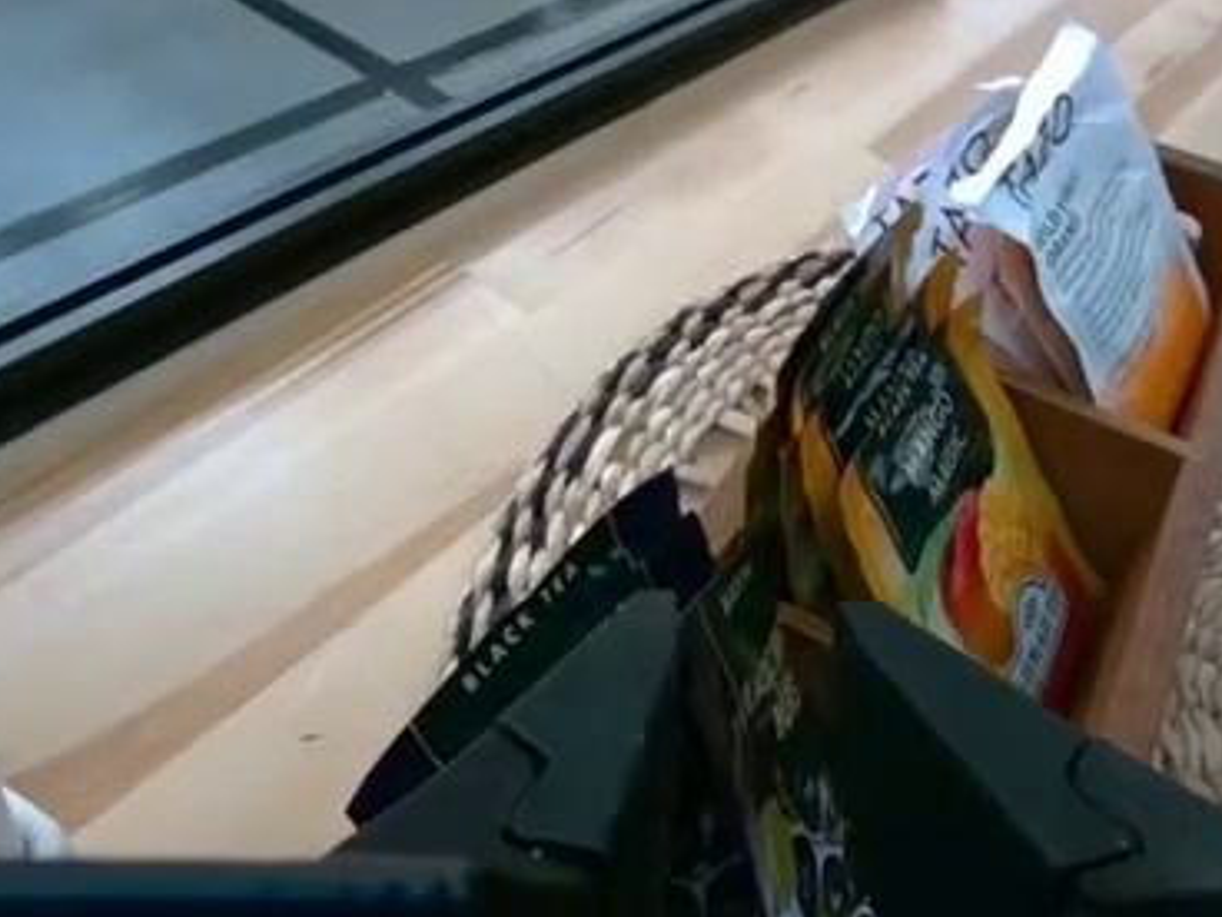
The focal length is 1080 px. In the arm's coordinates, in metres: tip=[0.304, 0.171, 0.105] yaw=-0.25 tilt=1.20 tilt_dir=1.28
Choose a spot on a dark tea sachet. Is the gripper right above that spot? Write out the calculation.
Dark tea sachet: at (768, 805)
Going straight down, the gripper lands at: (744, 797)
Error right in the image ≈ 0.003 m
Error up in the image ≈ 0.001 m
Image right, in the arm's axes = (cos(yaw), sin(yaw)) = (cos(-0.25), sin(-0.25)) = (0.969, -0.247)
Image up, in the arm's axes = (-sin(yaw), cos(yaw)) = (0.247, 0.969)
Move = error right × image right + error up × image up = 0.003 × (0.969, -0.247) + 0.001 × (0.247, 0.969) = (0.003, 0.000) m
Target = tip + move = (0.304, 0.171) + (0.003, 0.000) = (0.307, 0.171) m
Distance to move = √(0.003² + 0.000²) = 0.003 m
Lined up (within 0.02 m)? 0.003 < 0.02, so yes
